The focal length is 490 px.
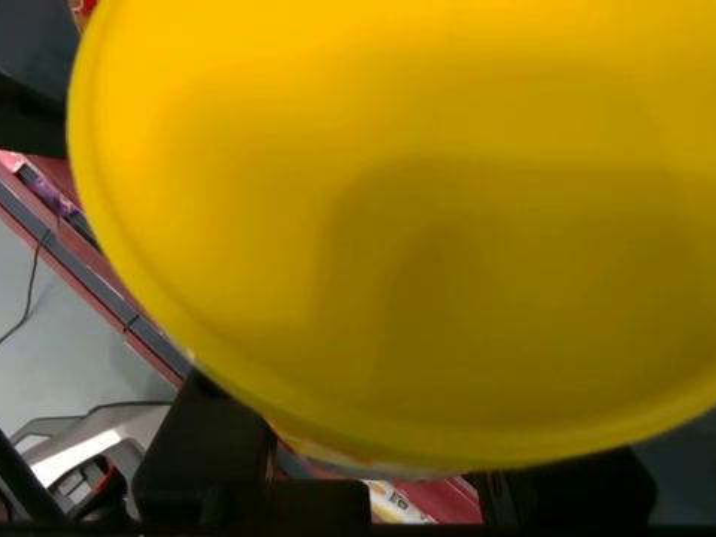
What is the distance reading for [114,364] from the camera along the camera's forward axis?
3.620 ft

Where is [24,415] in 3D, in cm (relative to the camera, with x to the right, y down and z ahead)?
(-76.8, 33.9, 106.8)

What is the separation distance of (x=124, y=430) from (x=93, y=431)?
66 mm

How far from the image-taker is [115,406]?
1.08 meters

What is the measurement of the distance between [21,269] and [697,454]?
1327 millimetres

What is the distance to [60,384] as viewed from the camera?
109.1 cm

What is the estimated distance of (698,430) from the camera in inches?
10.65

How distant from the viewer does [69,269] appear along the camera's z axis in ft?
3.64

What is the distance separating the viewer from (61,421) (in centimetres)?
106.4

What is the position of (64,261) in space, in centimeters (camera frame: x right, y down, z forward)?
(-69.7, -1.6, 111.2)

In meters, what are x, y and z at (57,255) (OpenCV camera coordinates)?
(-0.717, -0.030, 1.114)

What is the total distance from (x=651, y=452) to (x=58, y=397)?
3.926 ft

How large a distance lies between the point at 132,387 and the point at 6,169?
558 mm

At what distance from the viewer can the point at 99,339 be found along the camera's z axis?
1116mm

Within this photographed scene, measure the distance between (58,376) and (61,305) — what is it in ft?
0.56

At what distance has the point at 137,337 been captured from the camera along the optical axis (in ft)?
3.56

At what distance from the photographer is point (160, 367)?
1.08 m

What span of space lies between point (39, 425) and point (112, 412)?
0.571 ft
